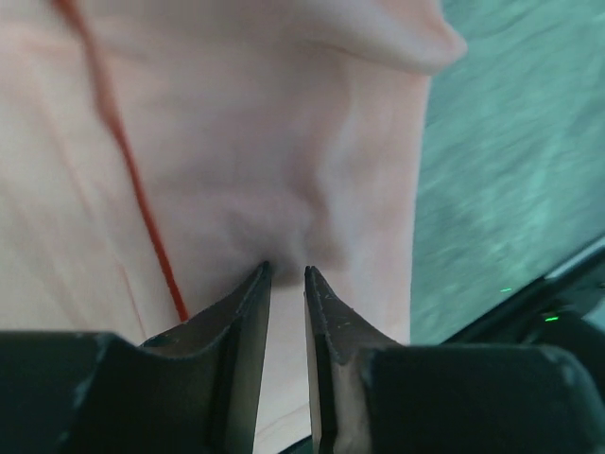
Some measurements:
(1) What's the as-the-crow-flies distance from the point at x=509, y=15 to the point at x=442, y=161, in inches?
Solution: 2.6
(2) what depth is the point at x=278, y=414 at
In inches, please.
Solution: 7.9
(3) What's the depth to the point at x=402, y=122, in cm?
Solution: 15.2
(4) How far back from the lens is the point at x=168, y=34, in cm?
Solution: 10.0
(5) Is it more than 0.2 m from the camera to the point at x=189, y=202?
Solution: No
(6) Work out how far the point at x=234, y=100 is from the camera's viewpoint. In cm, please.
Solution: 11.6
